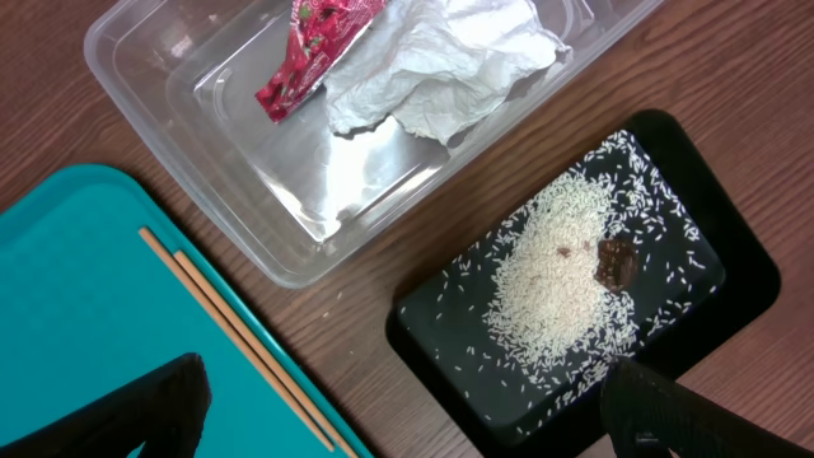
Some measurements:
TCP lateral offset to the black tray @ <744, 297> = Right: 11.2 in.
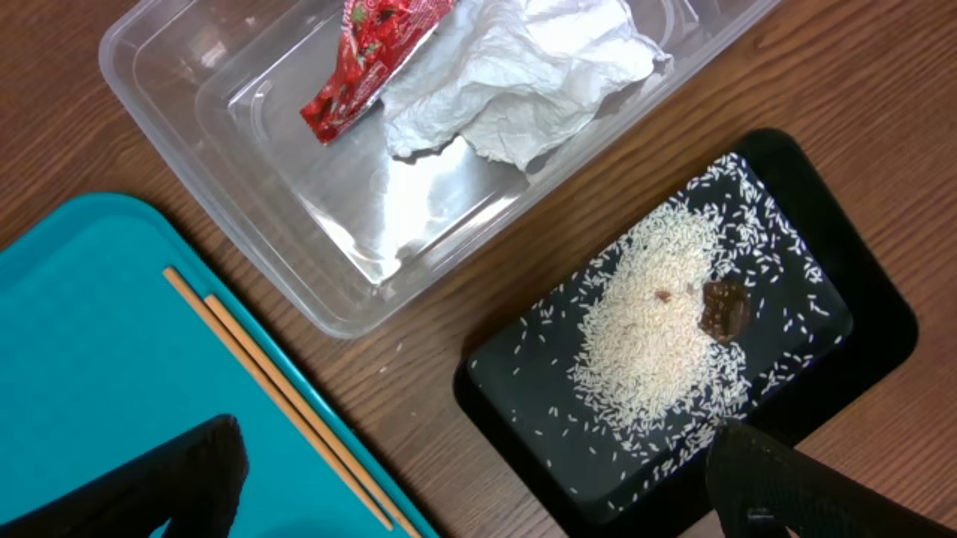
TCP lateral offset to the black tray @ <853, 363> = Right: 10.7 in.
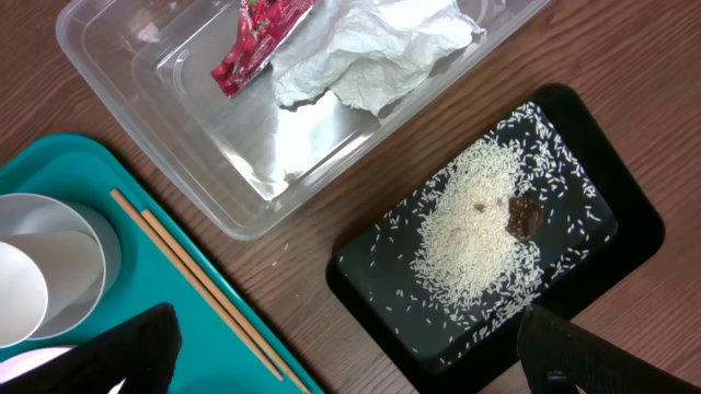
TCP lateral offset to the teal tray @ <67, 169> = Left: 10.1 in.
